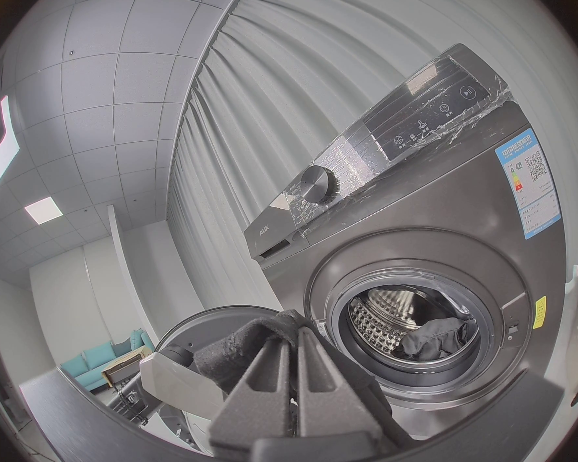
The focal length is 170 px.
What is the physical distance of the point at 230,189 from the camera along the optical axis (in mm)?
1418

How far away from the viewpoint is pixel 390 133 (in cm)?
17.1

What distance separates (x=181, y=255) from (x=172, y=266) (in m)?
0.356

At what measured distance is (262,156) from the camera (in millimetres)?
1085

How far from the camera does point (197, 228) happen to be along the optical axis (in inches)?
90.86

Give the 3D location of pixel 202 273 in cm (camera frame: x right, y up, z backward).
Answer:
(-152.1, -73.7, -274.0)

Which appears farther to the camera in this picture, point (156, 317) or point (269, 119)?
point (156, 317)

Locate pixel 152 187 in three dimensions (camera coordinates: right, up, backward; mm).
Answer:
(-2620, 858, -2684)

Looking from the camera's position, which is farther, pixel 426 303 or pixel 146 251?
pixel 146 251

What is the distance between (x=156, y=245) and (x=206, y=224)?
260.9 centimetres

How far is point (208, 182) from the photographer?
1.698 metres

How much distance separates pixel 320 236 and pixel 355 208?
0.273ft

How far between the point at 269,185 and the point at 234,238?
2.425ft

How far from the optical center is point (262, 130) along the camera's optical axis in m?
1.025

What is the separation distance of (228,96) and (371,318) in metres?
1.775

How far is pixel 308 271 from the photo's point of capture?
33.9 cm

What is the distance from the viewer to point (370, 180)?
0.202 metres

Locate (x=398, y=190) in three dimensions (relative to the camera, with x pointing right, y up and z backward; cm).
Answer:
(13.6, 5.2, -18.8)

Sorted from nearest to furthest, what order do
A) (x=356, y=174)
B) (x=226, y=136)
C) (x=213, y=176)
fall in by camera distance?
(x=356, y=174)
(x=226, y=136)
(x=213, y=176)

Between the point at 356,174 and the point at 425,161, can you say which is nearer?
the point at 425,161

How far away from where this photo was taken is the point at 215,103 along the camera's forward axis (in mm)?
1294

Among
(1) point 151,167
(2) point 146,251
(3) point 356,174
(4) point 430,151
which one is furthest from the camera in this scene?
(2) point 146,251

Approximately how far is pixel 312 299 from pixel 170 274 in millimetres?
4125
